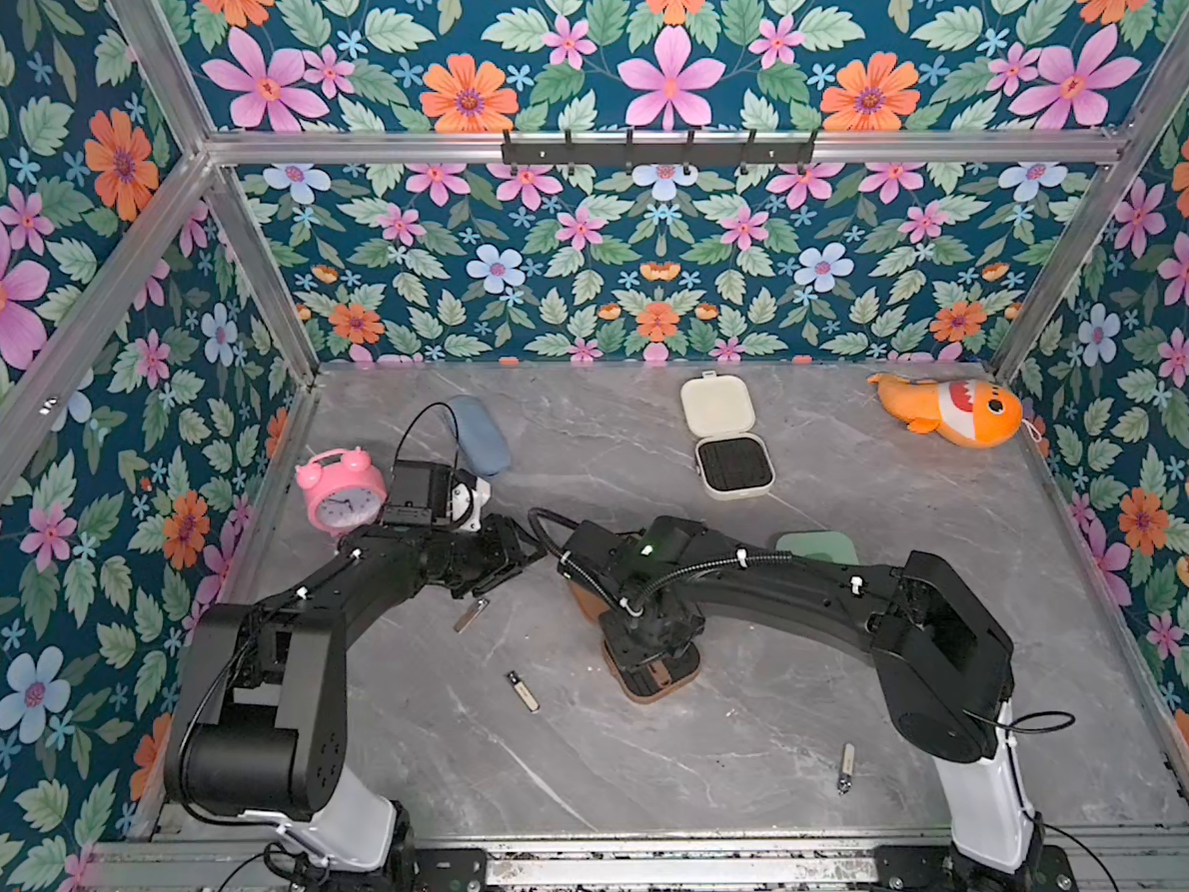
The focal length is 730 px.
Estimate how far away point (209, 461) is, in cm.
101.1
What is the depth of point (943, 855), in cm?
76.7
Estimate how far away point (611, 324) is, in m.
1.20
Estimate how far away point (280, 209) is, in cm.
103.6
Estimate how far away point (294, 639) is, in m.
0.48
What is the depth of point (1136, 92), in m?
0.91
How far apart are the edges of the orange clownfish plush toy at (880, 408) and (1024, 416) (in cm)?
19.7
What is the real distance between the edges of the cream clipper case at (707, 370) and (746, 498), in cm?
23.0
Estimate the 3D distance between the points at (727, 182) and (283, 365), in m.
0.78
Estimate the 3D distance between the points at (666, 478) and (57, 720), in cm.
76.2
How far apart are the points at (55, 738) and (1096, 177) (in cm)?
140.7
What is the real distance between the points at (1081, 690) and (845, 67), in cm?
80.8
